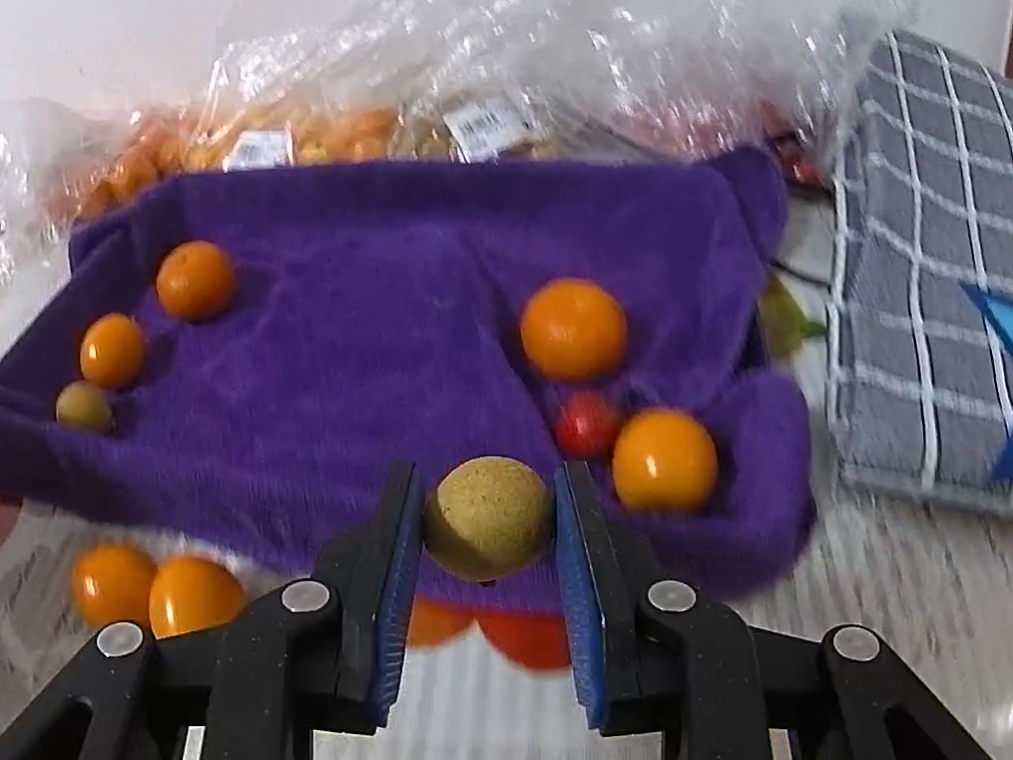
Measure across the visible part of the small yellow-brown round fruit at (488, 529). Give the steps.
Physical size ≈ 2.4 cm
Edge pixels: (488, 456), (488, 580)
Size in pixels = 580 - 456 = 124 px
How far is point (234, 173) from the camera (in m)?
0.343
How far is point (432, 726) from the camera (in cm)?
14.5
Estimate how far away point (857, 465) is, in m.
0.174
